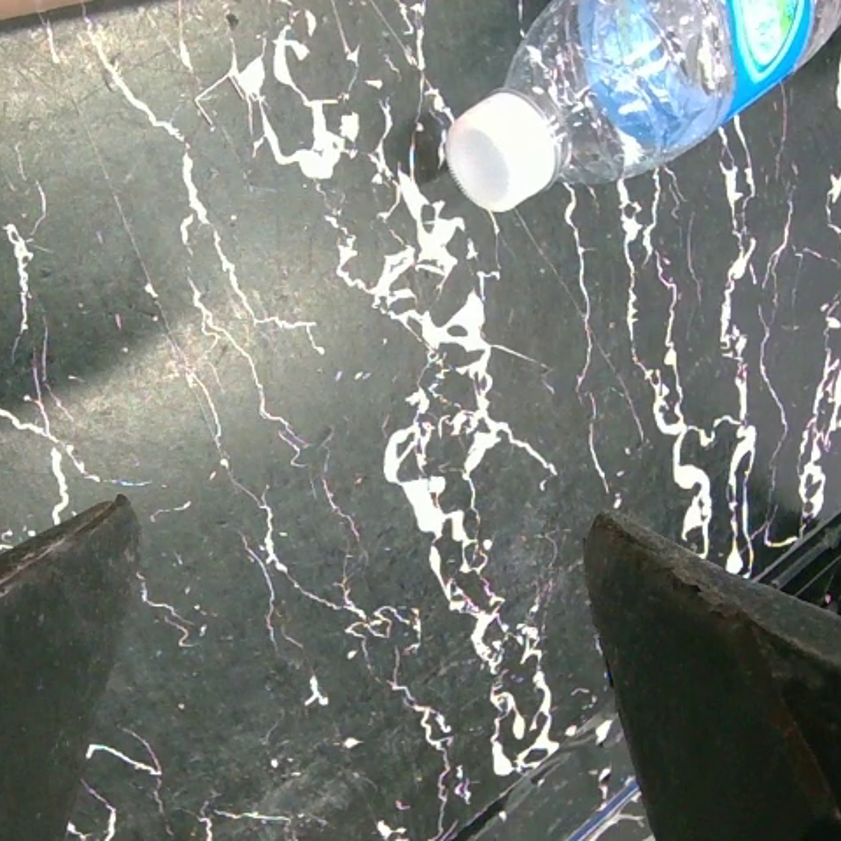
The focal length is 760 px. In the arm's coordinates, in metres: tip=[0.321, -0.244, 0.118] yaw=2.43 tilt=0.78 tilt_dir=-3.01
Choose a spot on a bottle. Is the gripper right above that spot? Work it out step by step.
Bottle: at (635, 70)
Where the gripper would land: (181, 403)
Offset right in the image ≈ 0.121 m
Offset up in the image ≈ 0.094 m
Image right, in the arm's axes = (cos(yaw), sin(yaw)) = (cos(2.43), sin(2.43)) = (-0.757, 0.653)
Image up, in the arm's axes = (-sin(yaw), cos(yaw)) = (-0.653, -0.757)
Move = offset right × image right + offset up × image up = 0.121 × (-0.757, 0.653) + 0.094 × (-0.653, -0.757) = (-0.153, 0.008) m
Target = tip + move = (0.321, -0.244) + (-0.153, 0.008) = (0.168, -0.236) m
Distance to move = √((-0.153)² + 0.008²) = 0.153 m
Lined up (within 0.02 m)? 0.153 ≥ 0.02, so no
